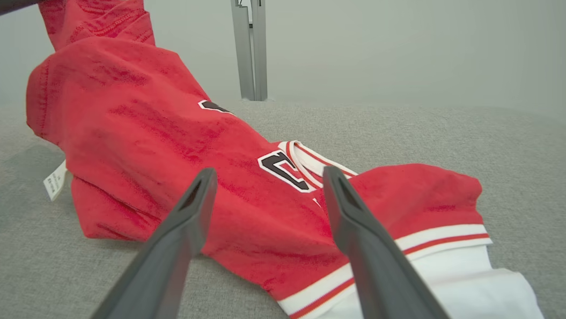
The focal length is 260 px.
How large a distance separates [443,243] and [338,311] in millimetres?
94

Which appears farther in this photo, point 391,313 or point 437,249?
point 437,249

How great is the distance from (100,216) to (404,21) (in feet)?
2.21

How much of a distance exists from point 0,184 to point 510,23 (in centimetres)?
91.5

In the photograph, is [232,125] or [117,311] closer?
[117,311]

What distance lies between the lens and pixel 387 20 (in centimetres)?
59.7

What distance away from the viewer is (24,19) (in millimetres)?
635

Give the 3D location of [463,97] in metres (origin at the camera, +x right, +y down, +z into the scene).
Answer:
(0.447, -0.155, 0.688)

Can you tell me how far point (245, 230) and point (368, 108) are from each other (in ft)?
0.99

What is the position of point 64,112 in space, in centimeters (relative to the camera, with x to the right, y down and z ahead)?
(-18.2, -3.9, 20.0)

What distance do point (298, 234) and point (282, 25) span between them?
576 millimetres

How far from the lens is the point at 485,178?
27.1 cm

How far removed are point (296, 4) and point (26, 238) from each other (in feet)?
2.04

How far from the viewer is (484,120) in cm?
38.2

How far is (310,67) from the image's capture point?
0.67 metres

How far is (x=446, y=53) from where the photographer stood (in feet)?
2.07

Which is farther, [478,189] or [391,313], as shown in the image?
[478,189]

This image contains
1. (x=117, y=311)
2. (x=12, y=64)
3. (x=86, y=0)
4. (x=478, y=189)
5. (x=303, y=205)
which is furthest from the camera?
(x=12, y=64)

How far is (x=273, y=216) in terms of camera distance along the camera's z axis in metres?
0.18

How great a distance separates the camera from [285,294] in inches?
6.45

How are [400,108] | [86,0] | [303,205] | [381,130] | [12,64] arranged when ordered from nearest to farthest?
1. [303,205]
2. [86,0]
3. [381,130]
4. [400,108]
5. [12,64]

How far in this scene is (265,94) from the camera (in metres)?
0.72

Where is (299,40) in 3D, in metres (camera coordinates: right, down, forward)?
(0.039, -0.286, 0.633)
